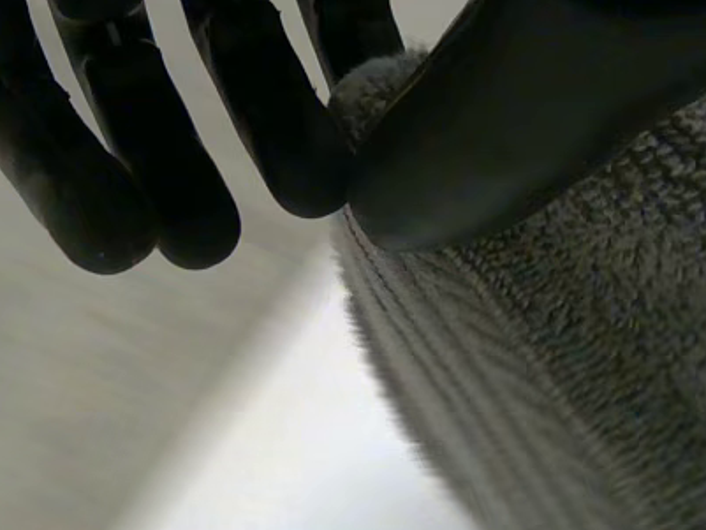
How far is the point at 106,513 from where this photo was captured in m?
0.557

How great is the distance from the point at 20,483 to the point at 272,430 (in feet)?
0.671

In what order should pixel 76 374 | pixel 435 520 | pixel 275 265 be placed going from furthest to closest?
pixel 275 265 → pixel 76 374 → pixel 435 520

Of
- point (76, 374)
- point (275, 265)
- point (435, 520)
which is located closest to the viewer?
point (435, 520)

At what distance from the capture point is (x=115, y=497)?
0.561 metres

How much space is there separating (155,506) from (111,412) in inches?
3.43

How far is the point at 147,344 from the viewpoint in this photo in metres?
0.577

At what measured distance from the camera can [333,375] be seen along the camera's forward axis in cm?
51.4

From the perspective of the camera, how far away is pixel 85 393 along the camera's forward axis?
0.548 m

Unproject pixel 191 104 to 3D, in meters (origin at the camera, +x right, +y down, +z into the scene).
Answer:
(-0.143, -0.141, 0.600)

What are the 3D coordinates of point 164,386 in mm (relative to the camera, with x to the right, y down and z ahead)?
(-163, 105, 585)

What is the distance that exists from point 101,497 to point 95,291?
0.171 meters

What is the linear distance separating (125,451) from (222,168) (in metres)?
0.260

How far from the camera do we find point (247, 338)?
0.627 meters

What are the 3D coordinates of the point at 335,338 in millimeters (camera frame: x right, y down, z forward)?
(-15, 59, 553)

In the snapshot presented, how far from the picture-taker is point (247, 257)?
0.628 meters

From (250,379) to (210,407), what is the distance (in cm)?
4.5

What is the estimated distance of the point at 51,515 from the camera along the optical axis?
1.751 feet

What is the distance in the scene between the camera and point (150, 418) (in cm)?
57.8

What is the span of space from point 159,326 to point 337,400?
0.610 feet

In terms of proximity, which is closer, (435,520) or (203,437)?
(435,520)

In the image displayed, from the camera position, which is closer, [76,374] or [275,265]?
[76,374]
